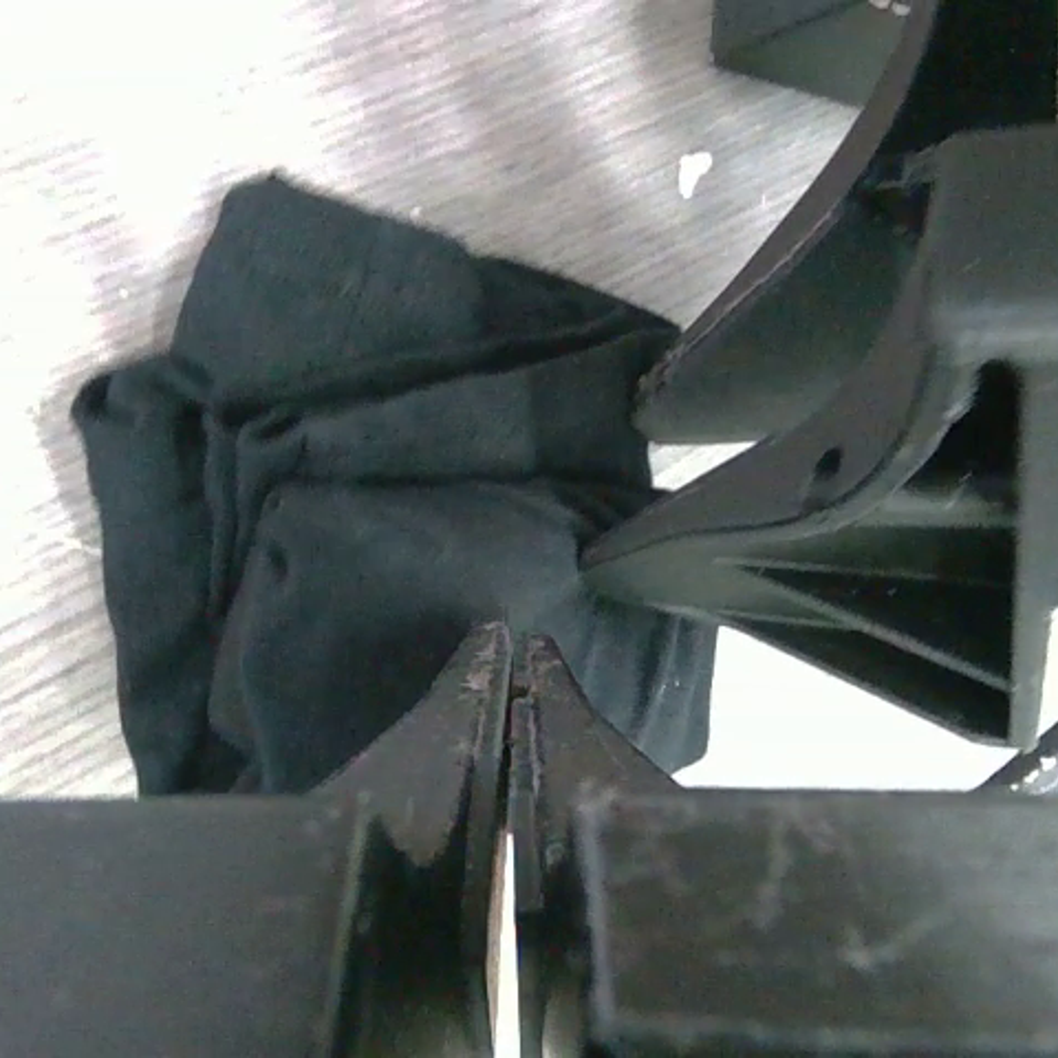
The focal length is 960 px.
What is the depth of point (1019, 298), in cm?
7.2
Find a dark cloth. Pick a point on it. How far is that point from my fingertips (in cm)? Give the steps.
Where the fingertips would meet: at (506, 649), depth ~ 14.9 cm
Dark cloth: at (369, 452), depth ~ 15.9 cm
Ahead = object depth - fingertip depth = 15.9 - 14.9 = 1.0 cm
Right of the fingertips ~ -2.3 cm
Down from the fingertips ~ -3.2 cm
Straight-line distance = sqrt(ahead**2 + right**2 + down**2) = sqrt(1.0**2 + (-2.3)**2 + (-3.2)**2) = 4.1 cm
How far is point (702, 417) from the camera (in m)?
0.186
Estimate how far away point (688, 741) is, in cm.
19.8
